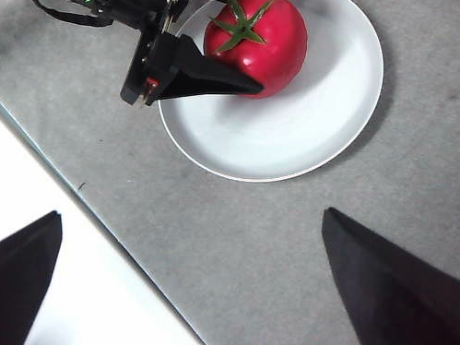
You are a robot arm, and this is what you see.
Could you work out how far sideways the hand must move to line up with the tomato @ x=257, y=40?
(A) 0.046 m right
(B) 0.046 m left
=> (A) 0.046 m right
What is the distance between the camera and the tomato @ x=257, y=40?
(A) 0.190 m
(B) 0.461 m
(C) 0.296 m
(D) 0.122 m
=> (C) 0.296 m
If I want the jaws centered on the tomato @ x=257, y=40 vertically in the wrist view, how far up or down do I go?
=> 0.020 m up
